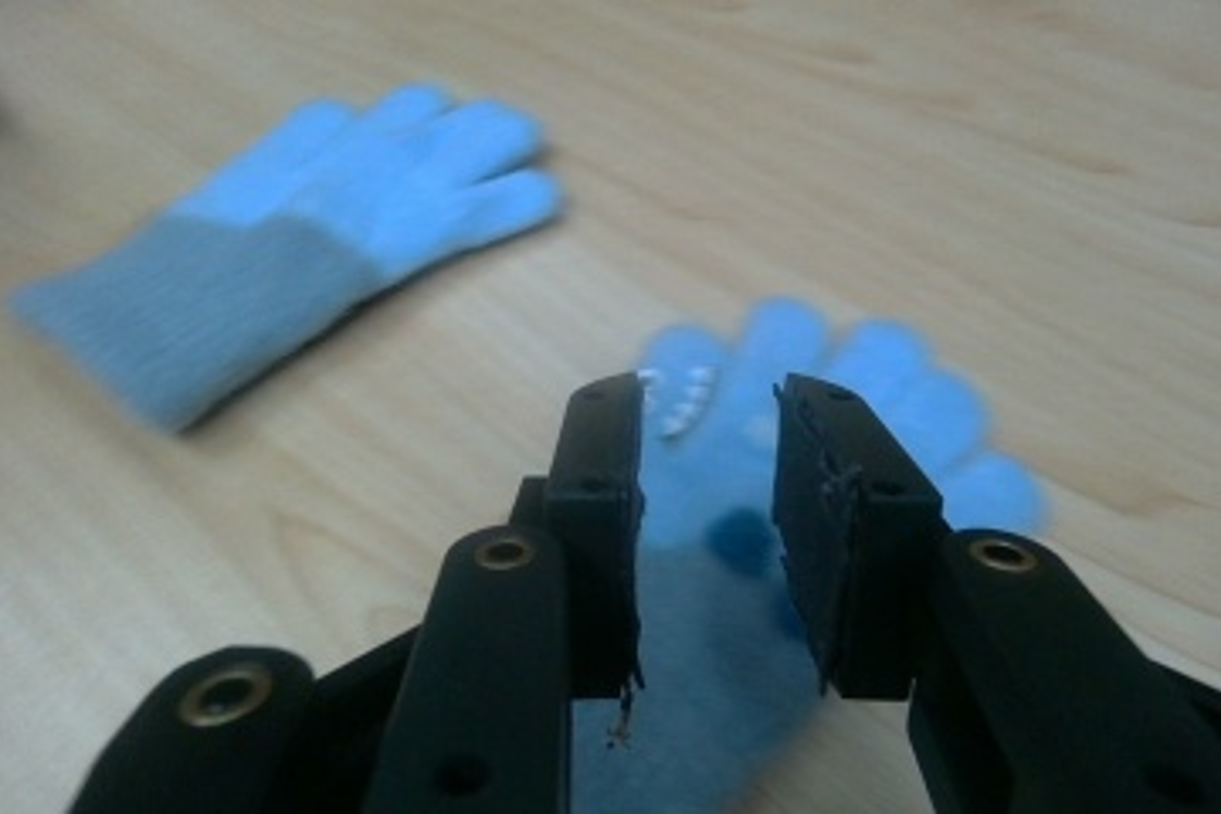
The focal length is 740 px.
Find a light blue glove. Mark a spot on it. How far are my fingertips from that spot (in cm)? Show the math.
Where the fingertips would meet: pixel (694, 449), depth ≈ 11.2 cm
Light blue glove: pixel (374, 191), depth ≈ 19.2 cm
Forward = object depth - fingertip depth = 19.2 - 11.2 = 8.0 cm
Right of the fingertips ≈ -7.7 cm
Down from the fingertips ≈ -6.2 cm
Distance = sqrt(forward^2 + right^2 + down^2) = sqrt(8.0^2 + (-7.7)^2 + (-6.2)^2) = 12.7 cm
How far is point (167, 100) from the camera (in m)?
0.23
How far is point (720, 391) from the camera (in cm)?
17.5
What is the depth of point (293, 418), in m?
0.17
